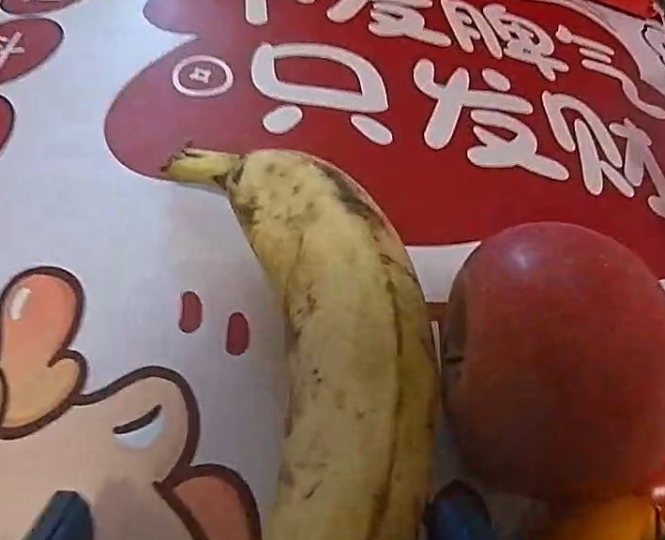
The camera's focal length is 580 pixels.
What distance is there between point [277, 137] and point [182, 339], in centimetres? 9.3
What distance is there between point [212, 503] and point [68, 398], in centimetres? 4.7
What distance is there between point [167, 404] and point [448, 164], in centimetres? 14.2
